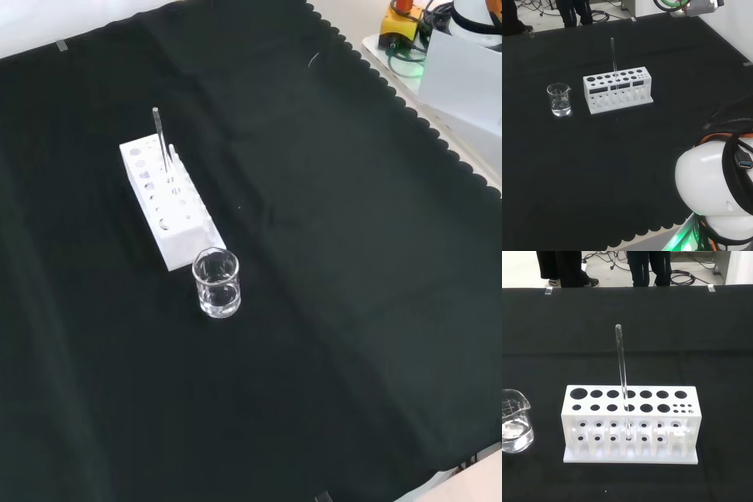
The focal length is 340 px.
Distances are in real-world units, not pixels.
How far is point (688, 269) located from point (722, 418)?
218.5cm

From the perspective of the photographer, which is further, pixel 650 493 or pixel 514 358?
pixel 514 358

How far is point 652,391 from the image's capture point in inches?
22.97

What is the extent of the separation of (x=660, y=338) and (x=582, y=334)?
20.1 centimetres

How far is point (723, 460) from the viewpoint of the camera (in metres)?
0.586

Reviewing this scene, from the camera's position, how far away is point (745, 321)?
91.2 centimetres

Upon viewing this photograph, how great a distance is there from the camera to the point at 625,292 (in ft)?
3.410

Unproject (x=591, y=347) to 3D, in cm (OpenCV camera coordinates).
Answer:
(-8.8, -7.1, 82.8)

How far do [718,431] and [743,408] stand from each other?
85mm

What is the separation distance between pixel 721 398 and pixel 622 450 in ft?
0.801

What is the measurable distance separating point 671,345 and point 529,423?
40.4cm

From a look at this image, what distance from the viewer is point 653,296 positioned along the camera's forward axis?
1.021 m

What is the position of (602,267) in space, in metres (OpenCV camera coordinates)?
(-0.196, -0.861, 2.676)

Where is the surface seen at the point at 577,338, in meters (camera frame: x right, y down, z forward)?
(-0.128, -0.097, 0.858)

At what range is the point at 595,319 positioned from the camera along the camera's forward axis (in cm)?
92.4

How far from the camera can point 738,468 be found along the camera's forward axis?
22.62 inches

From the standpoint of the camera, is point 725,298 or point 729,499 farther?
point 725,298

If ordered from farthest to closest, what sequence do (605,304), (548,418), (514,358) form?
(605,304) > (514,358) > (548,418)

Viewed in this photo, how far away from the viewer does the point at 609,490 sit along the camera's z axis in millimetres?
543

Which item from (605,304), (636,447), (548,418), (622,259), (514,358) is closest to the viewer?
(636,447)

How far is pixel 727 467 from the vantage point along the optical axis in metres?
0.575

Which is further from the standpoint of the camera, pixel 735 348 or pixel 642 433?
pixel 735 348

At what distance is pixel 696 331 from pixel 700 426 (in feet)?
1.054
